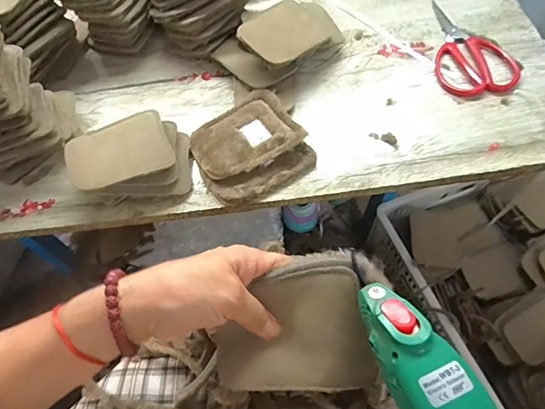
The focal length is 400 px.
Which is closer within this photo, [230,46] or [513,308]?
[230,46]

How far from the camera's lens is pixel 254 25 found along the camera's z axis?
0.512 metres

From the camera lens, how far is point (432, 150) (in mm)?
496

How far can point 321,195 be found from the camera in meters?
0.470

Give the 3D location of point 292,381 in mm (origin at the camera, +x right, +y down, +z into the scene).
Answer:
(14, 126, 290)

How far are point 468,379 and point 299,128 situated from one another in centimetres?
32.6

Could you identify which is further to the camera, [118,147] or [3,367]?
[118,147]

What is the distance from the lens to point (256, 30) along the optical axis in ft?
1.670

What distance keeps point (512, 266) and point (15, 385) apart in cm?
87.9

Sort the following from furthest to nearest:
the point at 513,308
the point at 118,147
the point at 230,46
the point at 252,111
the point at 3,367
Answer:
1. the point at 513,308
2. the point at 230,46
3. the point at 252,111
4. the point at 118,147
5. the point at 3,367

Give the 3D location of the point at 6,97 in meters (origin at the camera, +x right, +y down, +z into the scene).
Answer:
(-0.264, -0.106, 0.384)

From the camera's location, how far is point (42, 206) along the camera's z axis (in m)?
0.469

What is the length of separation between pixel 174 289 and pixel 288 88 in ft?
1.210

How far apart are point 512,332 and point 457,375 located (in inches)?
25.73

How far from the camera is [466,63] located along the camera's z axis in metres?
0.563

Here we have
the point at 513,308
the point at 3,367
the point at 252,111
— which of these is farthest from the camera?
the point at 513,308

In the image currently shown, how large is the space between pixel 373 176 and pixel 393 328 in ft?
0.884

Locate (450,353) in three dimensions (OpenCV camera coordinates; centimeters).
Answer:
(9.7, 8.1, 22.8)

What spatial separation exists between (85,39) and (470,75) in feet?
1.828

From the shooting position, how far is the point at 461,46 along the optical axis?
1.898 feet

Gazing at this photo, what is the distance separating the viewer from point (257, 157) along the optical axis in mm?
466

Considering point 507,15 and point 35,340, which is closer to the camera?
point 35,340

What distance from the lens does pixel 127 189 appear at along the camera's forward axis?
0.441 meters
